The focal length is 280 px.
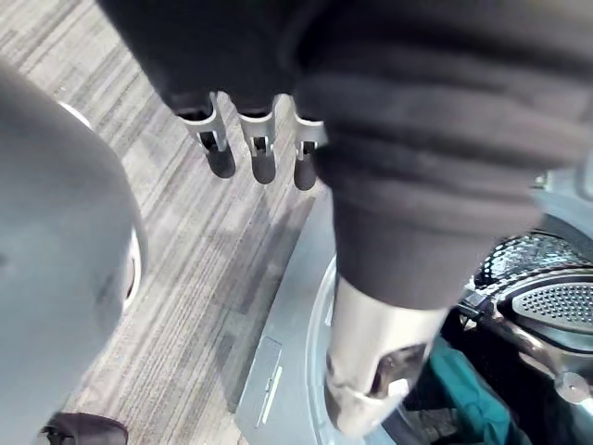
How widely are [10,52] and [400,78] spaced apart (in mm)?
728

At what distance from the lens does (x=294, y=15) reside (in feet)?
0.140

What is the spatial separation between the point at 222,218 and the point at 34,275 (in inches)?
20.20

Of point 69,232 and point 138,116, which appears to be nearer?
point 69,232

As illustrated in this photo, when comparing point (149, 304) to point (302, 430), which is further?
point (149, 304)

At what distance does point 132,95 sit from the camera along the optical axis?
55.1 cm

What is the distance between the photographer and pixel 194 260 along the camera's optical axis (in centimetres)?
57.1

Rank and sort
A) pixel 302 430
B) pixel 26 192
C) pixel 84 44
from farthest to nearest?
pixel 84 44 > pixel 302 430 > pixel 26 192

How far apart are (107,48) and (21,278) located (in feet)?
2.093

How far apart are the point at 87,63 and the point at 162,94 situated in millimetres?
638

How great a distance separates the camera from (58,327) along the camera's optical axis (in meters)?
0.114

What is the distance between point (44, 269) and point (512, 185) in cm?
14.8

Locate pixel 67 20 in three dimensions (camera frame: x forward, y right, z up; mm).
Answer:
(513, -438, 391)

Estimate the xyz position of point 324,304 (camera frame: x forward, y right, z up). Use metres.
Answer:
(0.478, 0.036, -0.124)

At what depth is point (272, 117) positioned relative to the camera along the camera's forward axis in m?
0.139

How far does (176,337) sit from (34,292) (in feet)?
1.628

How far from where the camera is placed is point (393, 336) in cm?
6.7

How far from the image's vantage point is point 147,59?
6.2 cm

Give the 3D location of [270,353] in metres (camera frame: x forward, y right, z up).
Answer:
(0.565, -0.068, -0.244)

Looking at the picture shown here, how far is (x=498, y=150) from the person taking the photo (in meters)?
0.042

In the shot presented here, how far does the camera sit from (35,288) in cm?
10.3

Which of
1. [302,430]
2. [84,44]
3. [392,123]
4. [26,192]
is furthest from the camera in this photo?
[84,44]
